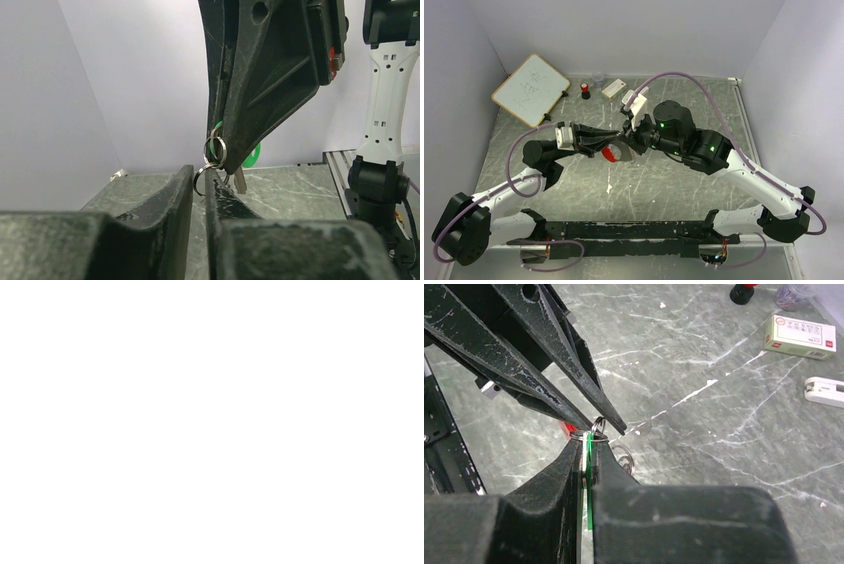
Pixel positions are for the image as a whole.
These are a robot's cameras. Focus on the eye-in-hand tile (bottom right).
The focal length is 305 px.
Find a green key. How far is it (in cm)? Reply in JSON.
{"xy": [589, 450], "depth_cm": 13.0}
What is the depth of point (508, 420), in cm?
50.6
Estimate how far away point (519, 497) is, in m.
0.076
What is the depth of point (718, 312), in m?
0.589
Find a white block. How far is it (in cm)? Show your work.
Pixel: (826, 391)
Edges: (822, 403), (828, 378)
Apparent size = sqrt((828 - 822)**2 + (403 - 378)**2) = 26 px
Real size ~ 4.4 cm
Depth = focal length * real size / apparent size = 305 * 4.4 / 26 = 51.6 cm
